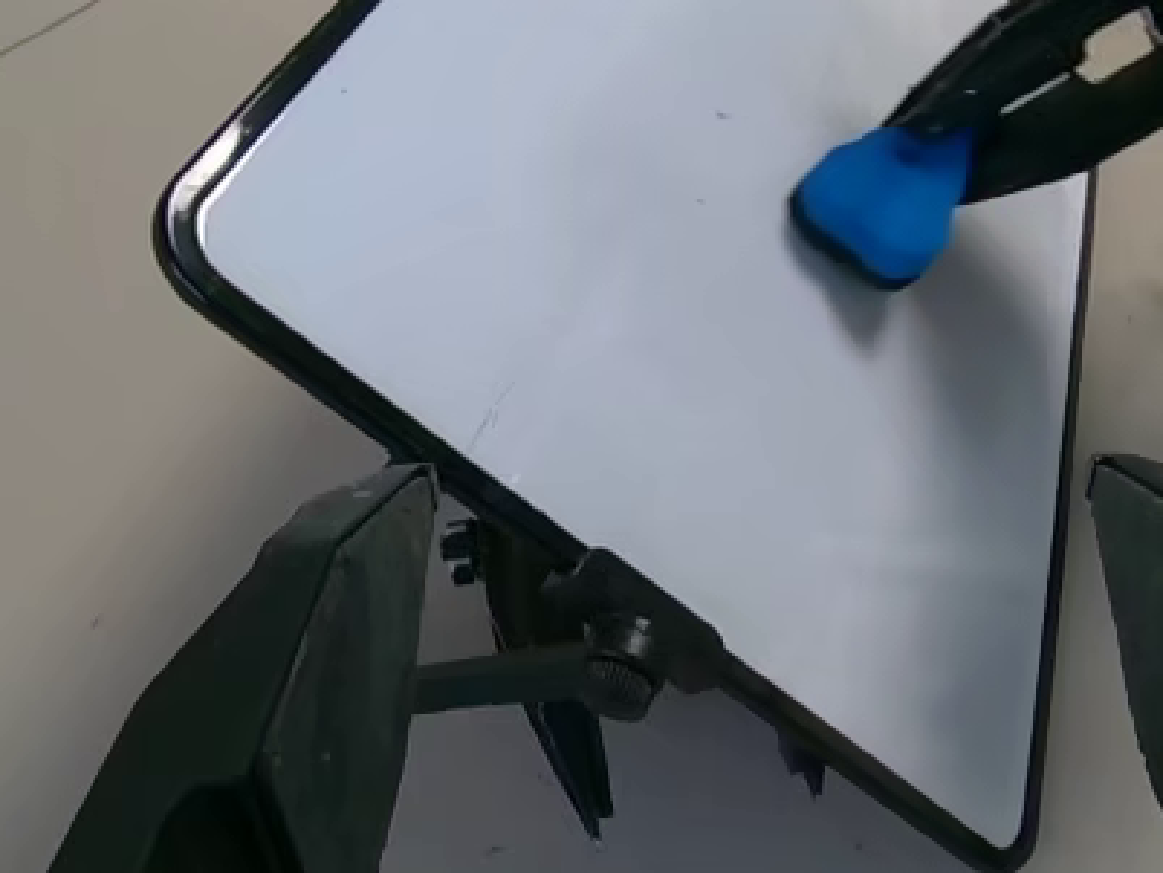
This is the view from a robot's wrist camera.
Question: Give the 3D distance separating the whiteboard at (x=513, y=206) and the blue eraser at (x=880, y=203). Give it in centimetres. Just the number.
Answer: 10.0

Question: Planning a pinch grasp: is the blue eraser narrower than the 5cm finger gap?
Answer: yes

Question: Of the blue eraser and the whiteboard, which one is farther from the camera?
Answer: blue eraser

